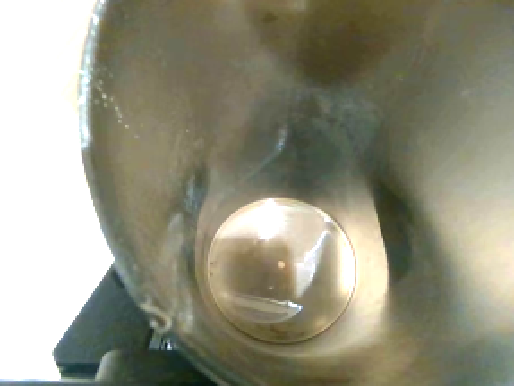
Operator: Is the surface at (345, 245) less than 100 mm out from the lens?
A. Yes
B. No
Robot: B
